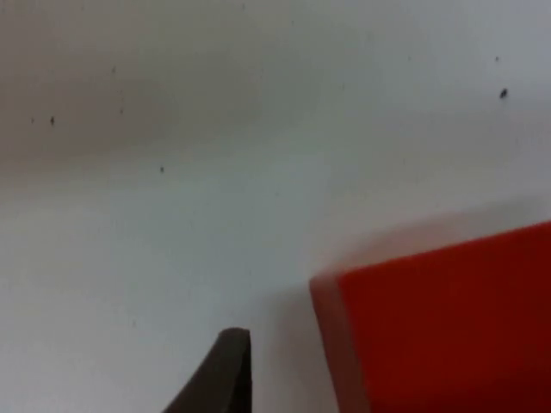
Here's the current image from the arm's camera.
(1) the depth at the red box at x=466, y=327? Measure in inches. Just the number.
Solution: 4.1
